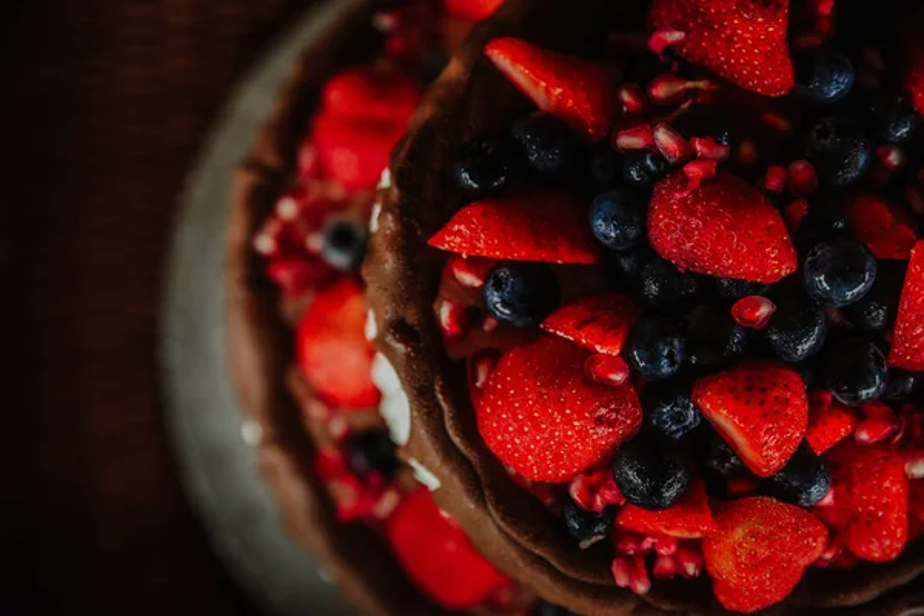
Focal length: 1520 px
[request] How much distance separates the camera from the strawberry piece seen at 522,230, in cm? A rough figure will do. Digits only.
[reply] 29
